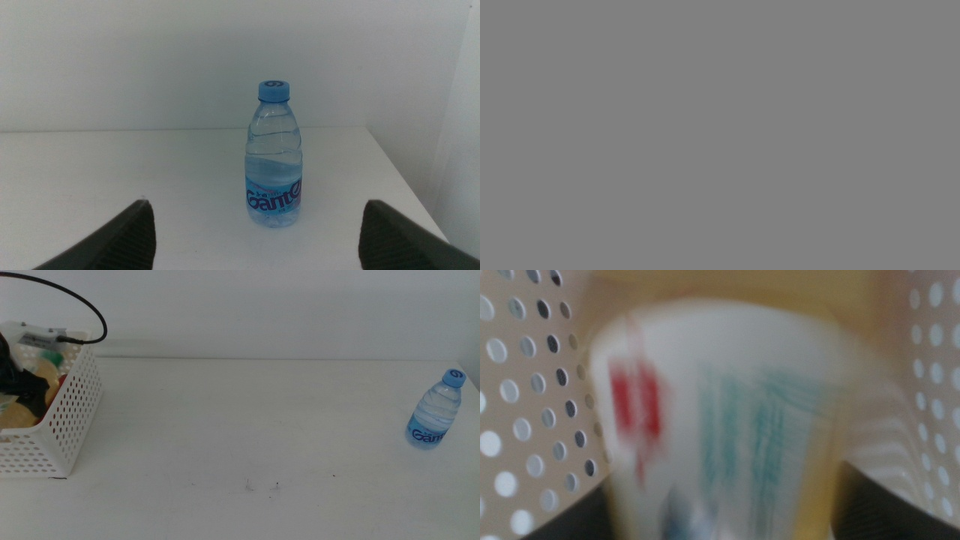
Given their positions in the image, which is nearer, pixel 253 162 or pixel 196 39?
pixel 253 162

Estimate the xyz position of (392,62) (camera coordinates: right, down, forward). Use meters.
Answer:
(0.275, -0.131, 0.595)

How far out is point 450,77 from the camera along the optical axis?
60.2 cm

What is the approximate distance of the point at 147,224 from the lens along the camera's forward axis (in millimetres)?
109

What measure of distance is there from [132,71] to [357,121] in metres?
0.43

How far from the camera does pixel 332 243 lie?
367mm

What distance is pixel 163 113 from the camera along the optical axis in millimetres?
649

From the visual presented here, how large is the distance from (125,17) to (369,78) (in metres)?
0.44

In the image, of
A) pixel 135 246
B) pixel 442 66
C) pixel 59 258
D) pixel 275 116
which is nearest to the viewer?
pixel 59 258

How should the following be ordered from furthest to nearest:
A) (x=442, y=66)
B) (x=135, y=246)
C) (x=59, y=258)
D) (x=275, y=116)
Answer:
(x=442, y=66)
(x=275, y=116)
(x=135, y=246)
(x=59, y=258)

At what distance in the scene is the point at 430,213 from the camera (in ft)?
2.20

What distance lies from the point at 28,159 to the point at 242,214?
0.38 m

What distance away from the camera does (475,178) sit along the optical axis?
527mm

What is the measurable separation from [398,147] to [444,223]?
0.16 m

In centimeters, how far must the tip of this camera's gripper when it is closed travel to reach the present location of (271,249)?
25.9

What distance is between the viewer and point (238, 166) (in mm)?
525

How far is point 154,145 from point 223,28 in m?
0.24

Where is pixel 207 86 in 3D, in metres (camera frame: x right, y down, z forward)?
(-0.051, -0.093, 0.624)

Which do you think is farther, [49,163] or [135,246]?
[49,163]

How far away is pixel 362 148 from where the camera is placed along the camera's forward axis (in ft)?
1.89

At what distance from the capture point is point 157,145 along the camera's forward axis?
23.58 inches

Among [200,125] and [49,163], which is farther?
[200,125]

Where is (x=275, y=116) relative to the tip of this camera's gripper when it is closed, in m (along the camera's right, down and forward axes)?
(0.034, -0.053, 0.228)

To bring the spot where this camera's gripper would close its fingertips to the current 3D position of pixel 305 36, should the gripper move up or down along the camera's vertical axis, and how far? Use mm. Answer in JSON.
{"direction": "up", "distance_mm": 204}

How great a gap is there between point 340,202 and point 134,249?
376 mm

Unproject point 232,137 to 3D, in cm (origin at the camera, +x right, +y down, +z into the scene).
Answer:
(-0.4, 0.1, 62.8)

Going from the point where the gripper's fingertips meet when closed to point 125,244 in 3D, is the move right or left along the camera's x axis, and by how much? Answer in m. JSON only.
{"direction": "left", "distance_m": 0.037}
